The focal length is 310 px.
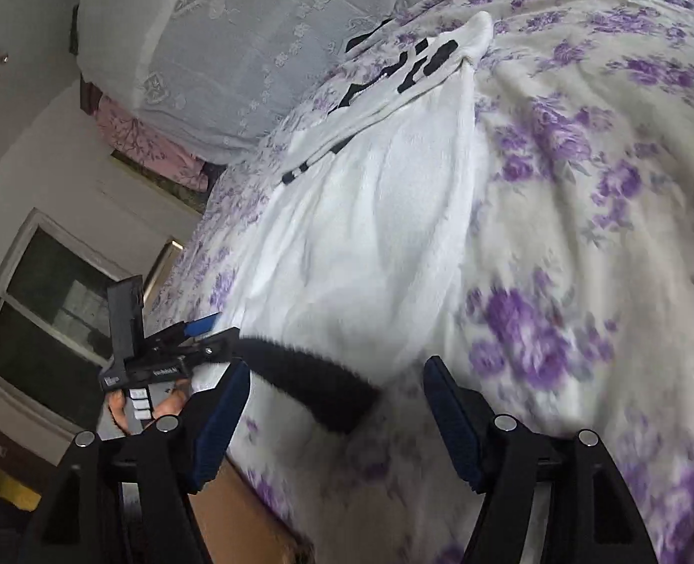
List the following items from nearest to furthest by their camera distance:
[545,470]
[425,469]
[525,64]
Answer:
1. [545,470]
2. [425,469]
3. [525,64]

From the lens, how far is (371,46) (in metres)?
0.508

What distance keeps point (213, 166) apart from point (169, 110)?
19.88 inches

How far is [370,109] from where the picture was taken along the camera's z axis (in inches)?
11.70

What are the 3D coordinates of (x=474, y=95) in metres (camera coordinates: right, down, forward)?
(0.095, -0.137, 0.183)

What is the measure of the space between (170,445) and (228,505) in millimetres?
110

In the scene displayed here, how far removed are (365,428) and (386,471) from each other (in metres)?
0.022

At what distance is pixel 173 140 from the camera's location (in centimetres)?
111.1

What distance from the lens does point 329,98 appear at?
556 millimetres

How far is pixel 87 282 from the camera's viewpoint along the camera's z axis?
146.7 cm

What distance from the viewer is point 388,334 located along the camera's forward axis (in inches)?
5.44

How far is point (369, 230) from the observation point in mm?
191

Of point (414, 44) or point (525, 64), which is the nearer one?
point (525, 64)

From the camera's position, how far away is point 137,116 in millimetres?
982

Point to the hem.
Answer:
(316, 377)

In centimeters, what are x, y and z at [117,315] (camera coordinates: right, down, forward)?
(-22.0, 3.2, 23.6)

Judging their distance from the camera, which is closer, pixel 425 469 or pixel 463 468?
pixel 463 468

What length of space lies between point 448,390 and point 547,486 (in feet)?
0.151
